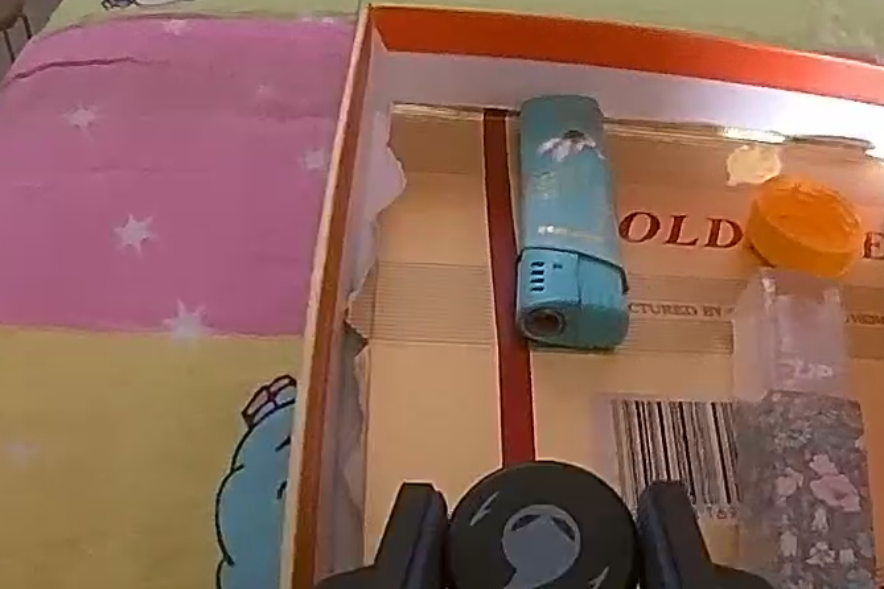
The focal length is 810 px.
If depth keying removed only the more distant of the black round cap near [542, 563] and the teal lighter near [571, 283], would the teal lighter near [571, 283] stay in the picture? no
In photo terms, if a rope tied to the cartoon-print cloth near [42, 497] is pulled leftwards, does the cartoon-print cloth near [42, 497] move toward the centre or away from the centre? away from the centre
Would the teal lighter near [571, 283] need a longer hook than the black round cap near [542, 563] to pull it in to the camera? yes
